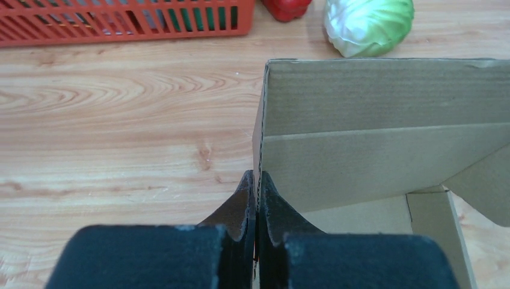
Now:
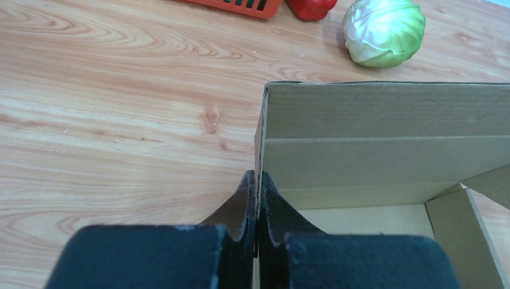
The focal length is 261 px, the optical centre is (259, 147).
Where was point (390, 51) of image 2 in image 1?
[375, 43]
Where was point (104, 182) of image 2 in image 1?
hidden
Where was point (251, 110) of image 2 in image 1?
[240, 138]
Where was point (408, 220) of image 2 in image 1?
[403, 225]
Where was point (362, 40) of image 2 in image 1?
[342, 37]
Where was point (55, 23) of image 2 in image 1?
[64, 96]
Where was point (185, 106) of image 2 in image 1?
[180, 148]
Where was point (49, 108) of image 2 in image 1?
[74, 175]
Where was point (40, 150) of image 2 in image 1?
[76, 213]
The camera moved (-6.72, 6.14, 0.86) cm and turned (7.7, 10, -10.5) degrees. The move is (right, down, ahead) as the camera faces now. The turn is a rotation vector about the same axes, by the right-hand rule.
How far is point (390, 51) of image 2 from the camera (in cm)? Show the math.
In image 1: (375, 43)
Lens distortion: small
Corrected for the turn = (375, 43) rotated by (-7.7, -10, 10.5) degrees = (333, 103)
Parallax in x = 333 - 390 = -57 px
Pixels from centre = 333 - 259 = 74 px
Depth = (focal length × move right - pixels from centre × move ahead) / parallax = (261 × (-6.72) - 74 × 0.86) / (-57) = (-1753.92 - 63.64) / (-57) = -1817.56 / (-57) = 31.9 cm
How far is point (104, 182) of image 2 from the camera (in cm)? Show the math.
In image 1: hidden, so can't triangulate
Depth ≈ 22.1 cm
